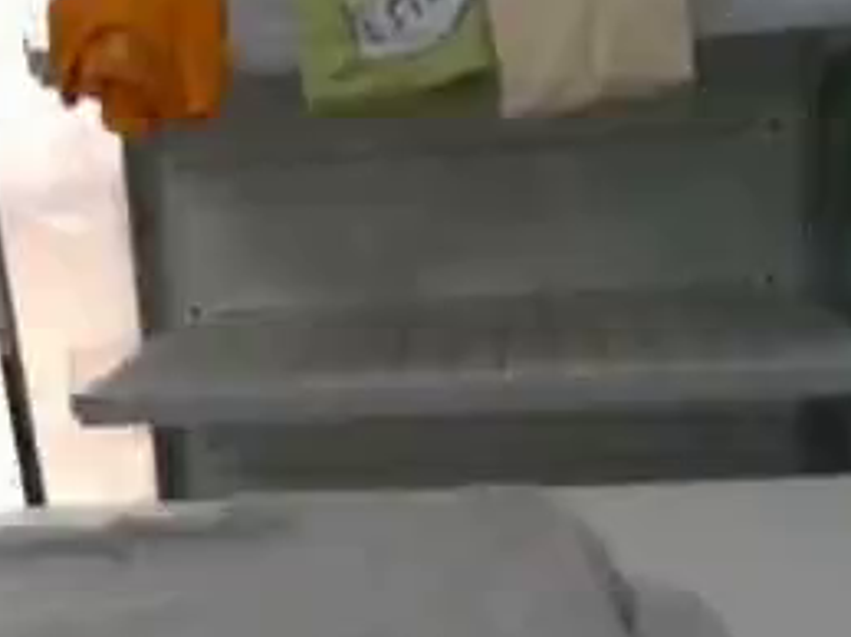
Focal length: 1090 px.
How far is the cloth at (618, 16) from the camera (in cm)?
104.0
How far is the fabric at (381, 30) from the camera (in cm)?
106.7
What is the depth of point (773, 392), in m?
1.141
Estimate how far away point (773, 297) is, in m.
1.397
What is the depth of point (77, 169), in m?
1.709
